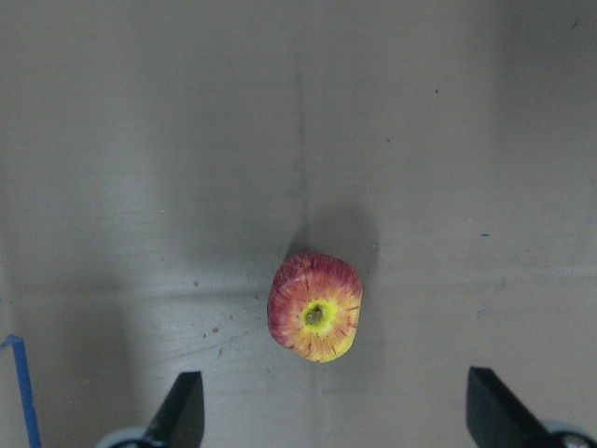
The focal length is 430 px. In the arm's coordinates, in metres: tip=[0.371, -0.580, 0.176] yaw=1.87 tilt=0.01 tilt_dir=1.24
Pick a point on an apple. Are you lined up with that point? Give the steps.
Apple: at (313, 303)
Spot straight below the gripper: (319, 297)
Gap right in the picture ≈ -0.004 m
Gap up in the picture ≈ -0.005 m
Picture right, in the arm's axes = (cos(yaw), sin(yaw)) = (cos(1.87), sin(1.87)) = (-0.295, 0.956)
Picture up, in the arm's axes = (-sin(yaw), cos(yaw)) = (-0.956, -0.295)
Move = gap right * picture right + gap up * picture up = -0.004 * (-0.295, 0.956) + (-0.005) * (-0.956, -0.295) = (0.006, -0.002) m
New position = tip + move = (0.371, -0.580) + (0.006, -0.002) = (0.377, -0.582) m
Length of the move = sqrt(0.006^2 + (-0.002)^2) = 0.006 m
Lined up (within 0.02 m)? 0.006 < 0.02, so yes
